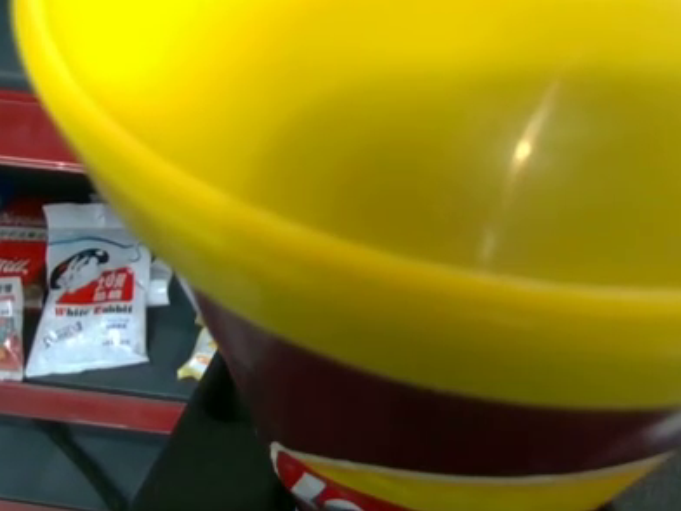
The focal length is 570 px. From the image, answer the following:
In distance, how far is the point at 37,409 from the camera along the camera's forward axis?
2.223ft

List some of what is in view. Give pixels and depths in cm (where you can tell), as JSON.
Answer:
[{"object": "white packet", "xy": [92, 289], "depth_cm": 68.6}, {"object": "yellow lid", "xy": [501, 167]}]

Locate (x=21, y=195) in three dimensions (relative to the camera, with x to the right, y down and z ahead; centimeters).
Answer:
(-44.9, -8.4, 82.4)

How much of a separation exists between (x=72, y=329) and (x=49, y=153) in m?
0.408

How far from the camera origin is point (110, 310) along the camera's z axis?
2.217ft

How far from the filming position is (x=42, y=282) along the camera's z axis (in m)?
0.701

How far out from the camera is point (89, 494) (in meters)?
0.969

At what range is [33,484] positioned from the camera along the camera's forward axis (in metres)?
0.981

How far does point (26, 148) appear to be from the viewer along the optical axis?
1.044 feet

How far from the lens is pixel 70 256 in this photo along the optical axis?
70.6 cm

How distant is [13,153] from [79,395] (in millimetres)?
417

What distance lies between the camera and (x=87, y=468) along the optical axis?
98.4cm

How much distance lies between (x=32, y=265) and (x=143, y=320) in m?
0.159

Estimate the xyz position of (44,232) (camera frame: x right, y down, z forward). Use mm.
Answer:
(-381, -30, 751)
